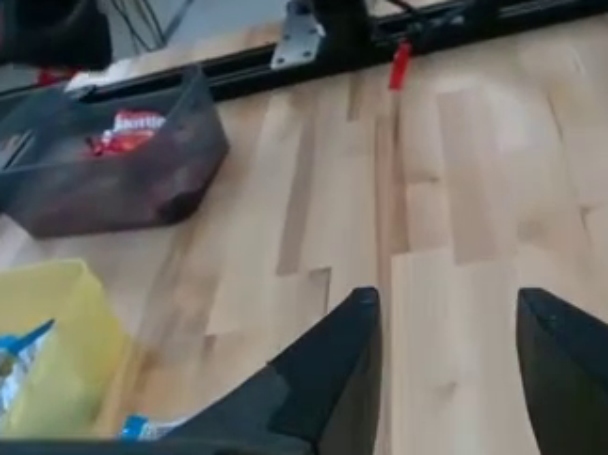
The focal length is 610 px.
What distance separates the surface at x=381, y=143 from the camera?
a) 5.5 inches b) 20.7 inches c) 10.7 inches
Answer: b
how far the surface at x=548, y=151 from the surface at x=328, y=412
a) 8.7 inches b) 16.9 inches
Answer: b
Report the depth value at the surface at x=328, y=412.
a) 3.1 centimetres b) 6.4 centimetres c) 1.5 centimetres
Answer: b
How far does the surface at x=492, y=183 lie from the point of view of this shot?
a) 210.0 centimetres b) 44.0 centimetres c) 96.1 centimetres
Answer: b
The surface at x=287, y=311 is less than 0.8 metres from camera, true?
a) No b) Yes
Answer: b
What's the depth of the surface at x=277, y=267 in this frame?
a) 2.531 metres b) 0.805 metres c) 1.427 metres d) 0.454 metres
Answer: d
